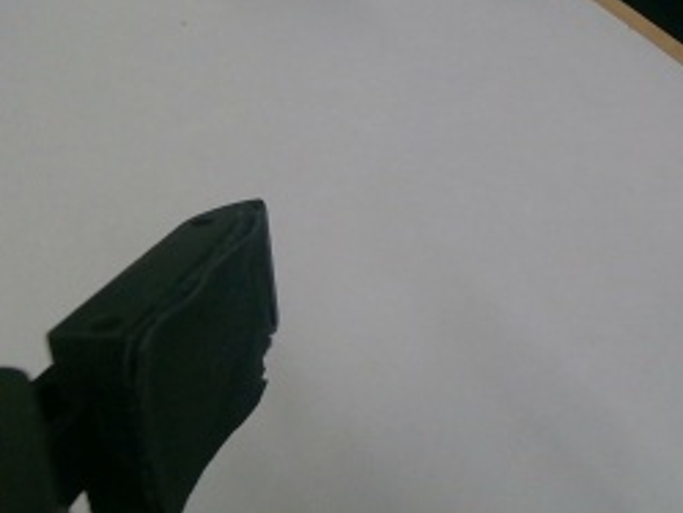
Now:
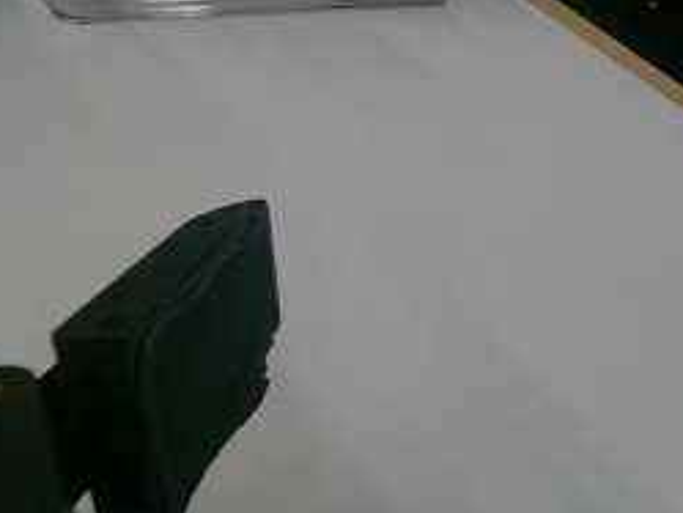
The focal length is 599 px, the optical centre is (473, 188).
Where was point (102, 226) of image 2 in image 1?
[44, 141]
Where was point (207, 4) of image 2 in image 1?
out of view
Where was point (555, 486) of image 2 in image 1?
[517, 396]
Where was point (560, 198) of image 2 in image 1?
[529, 126]
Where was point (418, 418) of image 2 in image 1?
[379, 331]
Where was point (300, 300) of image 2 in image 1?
hidden
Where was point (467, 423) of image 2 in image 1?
[430, 337]
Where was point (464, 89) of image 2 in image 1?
[432, 17]
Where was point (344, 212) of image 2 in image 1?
[304, 134]
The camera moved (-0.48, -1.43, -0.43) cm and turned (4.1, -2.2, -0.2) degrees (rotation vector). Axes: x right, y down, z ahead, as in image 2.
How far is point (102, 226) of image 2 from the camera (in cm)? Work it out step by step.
Match in image 1: (44, 141)
Lens distortion: small
Without the rotation = (44, 141) rotated by (-4.1, 2.2, 0.2) degrees = (79, 183)
Parallax in y = 183 - 226 = -43 px
Pixels from centre = 183 - 188 = -5 px
Depth = (focal length * move down - pixels from centre * move ahead) / parallax = (599 * (-1.43) - (-5) * (-0.43)) / (-43) = (-856.57 - 2.15) / (-43) = -858.72 / (-43) = 20.0 cm
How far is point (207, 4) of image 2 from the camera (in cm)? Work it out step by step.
Match in image 1: out of view, so can't triangulate
Depth: about 32.2 cm
